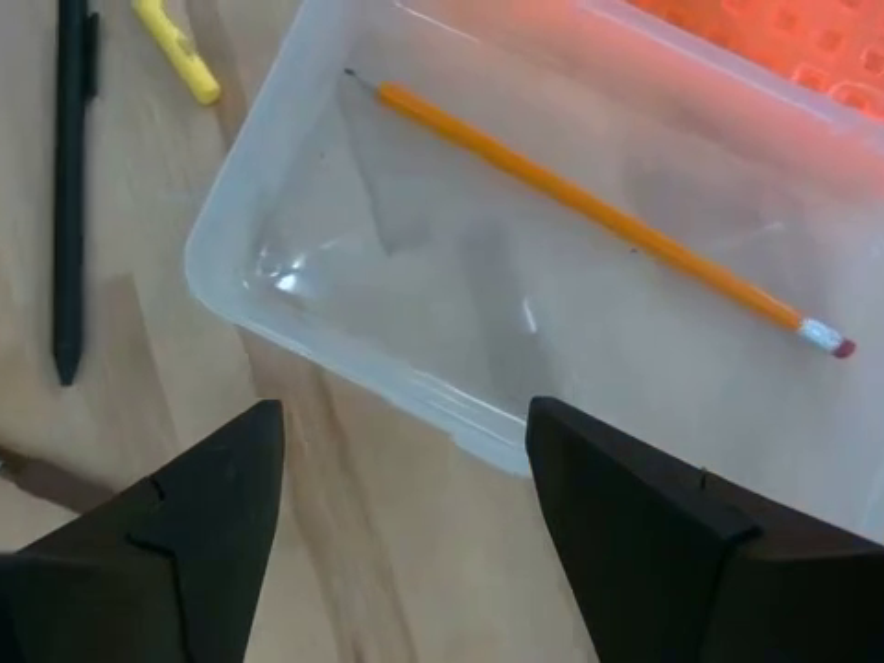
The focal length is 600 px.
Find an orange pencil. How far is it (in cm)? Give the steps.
Location: (634, 231)
Opposite edges: (347, 70), (851, 353)
Span in the image = √((851 - 347)² + (353 - 70)²) = 578 px
Real span ≈ 19.4 cm
Distance = focal length · real span / span in the image = 600 · 19.4 / 578 = 20.1 cm
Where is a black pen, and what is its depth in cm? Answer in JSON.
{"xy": [69, 153], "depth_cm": 20.6}
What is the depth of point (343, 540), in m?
0.20
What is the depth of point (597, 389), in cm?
20.4
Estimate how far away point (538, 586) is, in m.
0.20
